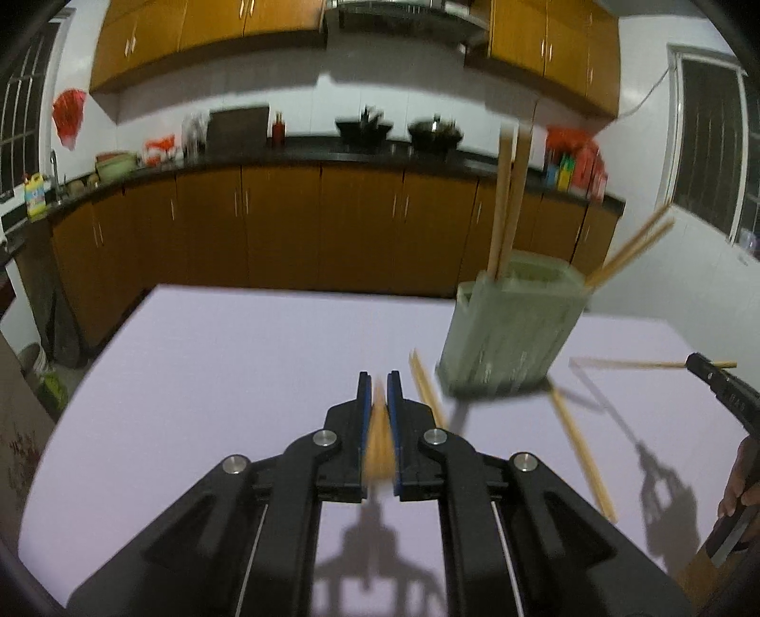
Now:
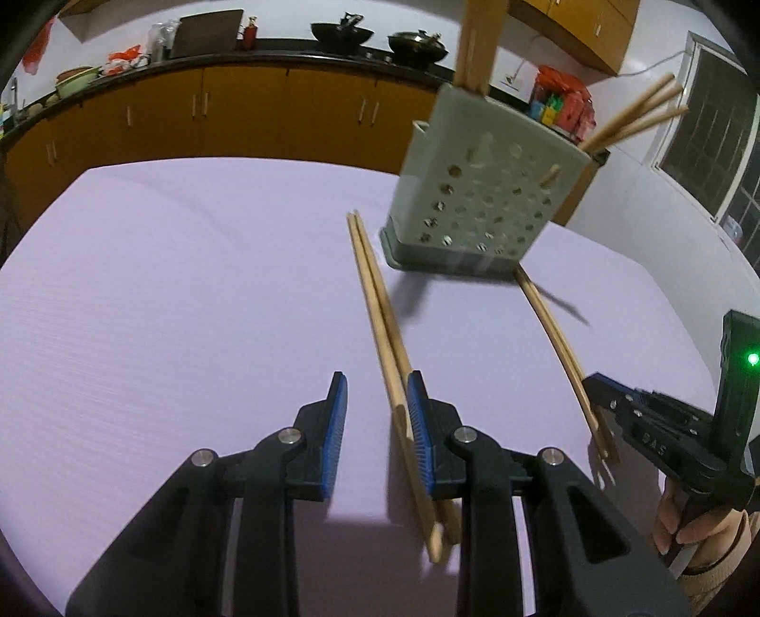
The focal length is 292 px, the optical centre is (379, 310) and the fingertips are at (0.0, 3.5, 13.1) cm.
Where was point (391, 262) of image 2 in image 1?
[446, 392]
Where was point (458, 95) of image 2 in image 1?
[491, 288]
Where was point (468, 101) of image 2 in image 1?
[498, 291]
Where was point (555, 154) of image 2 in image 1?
[565, 302]
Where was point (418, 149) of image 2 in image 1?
[461, 319]
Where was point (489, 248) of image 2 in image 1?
[521, 370]
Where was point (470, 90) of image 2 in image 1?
[500, 279]
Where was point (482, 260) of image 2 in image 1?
[515, 382]
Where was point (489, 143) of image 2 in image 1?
[514, 311]
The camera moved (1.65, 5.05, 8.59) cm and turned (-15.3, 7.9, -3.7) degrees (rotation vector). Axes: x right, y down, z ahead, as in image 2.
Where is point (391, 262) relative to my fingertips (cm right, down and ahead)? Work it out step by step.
In image 1: (446, 392)
Lens distortion: too large to triangulate
Depth ~ 23.4 cm
Right of the camera = (x - centre x) * depth / focal length = (391 - 379) * 23.4 / 292 = 1.0 cm
Down from the camera = (y - centre y) * depth / focal length = (262 - 310) * 23.4 / 292 = -3.8 cm
Offset = (right, down, depth) - fingertips = (1.0, -3.8, 23.4) - (0.0, 3.5, 13.1) = (1.0, -7.3, 10.3) cm
Between the fingers? no
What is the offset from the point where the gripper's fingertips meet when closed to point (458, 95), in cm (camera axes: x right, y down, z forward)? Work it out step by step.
In image 1: (491, 288)
Lens distortion: too large to triangulate
Depth ~ 13.1 cm
Right of the camera ~ 4.6 cm
Down from the camera ~ -12.5 cm
Offset = (right, down, depth) - fingertips = (4.6, -12.5, 13.1) - (0.0, 3.5, 13.1) = (4.6, -16.0, 0.0) cm
Between the fingers? no
